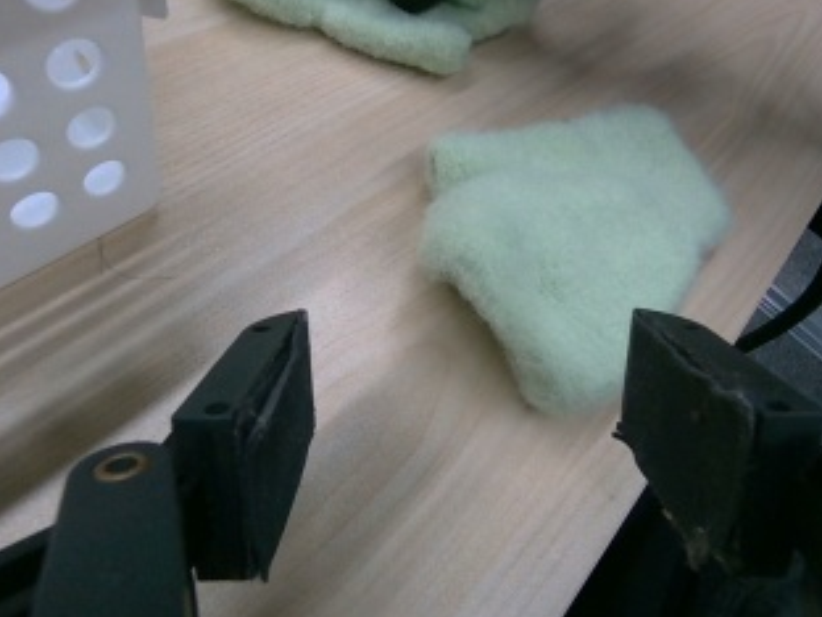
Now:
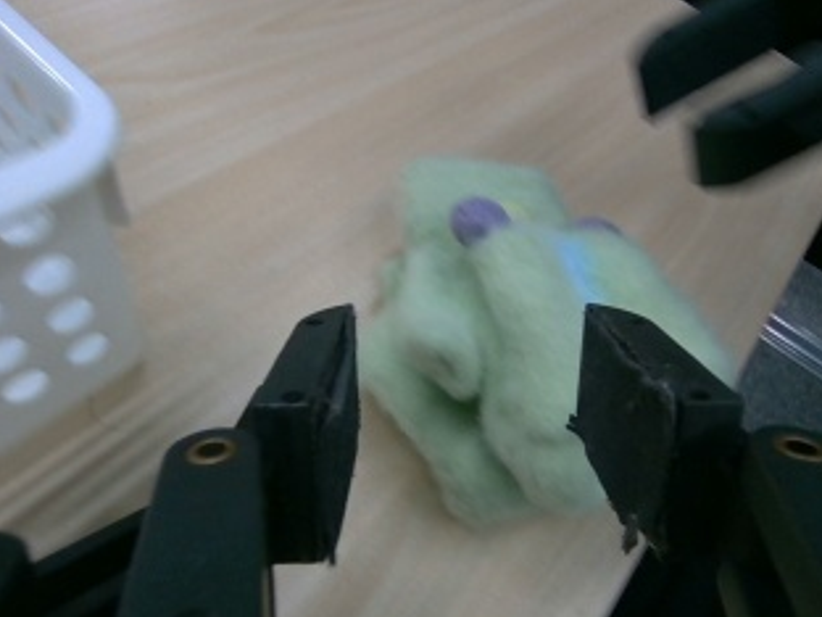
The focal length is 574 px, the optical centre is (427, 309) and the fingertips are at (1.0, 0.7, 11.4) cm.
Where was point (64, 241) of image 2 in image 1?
[93, 23]
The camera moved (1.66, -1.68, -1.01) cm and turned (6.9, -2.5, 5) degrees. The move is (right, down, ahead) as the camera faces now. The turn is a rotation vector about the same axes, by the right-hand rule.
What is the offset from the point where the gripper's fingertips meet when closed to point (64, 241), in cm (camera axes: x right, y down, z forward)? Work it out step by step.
Same point in image 1: (93, 23)
Lens distortion: small
With the camera's turn undone = (93, 23) rotated by (-6.9, 2.5, -5) degrees = (121, 137)
Parallax in y = 137 - 241 = -104 px
Pixels from centre = 137 - 309 = -172 px
Depth = (focal length × move down - pixels from centre × move ahead) / parallax = (574 × (-1.68) - (-172) × (-1.01)) / (-104) = (-964.32 - 173.72) / (-104) = -1138.04 / (-104) = 10.9 cm
Right of the camera = (x - centre x) × depth / focal length = (64 - 427) × 10.9 / 574 = -6.9 cm
Down from the camera = (y - centre y) × depth / focal length = (241 - 309) × 10.9 / 574 = -1.3 cm
From the fingertips = (right, down, depth) - fingertips = (-6.9, -1.3, 10.9) - (1.0, 0.7, 11.4) = (-7.9, -2.0, -0.5) cm
Would the fingertips close on that exact spot? no
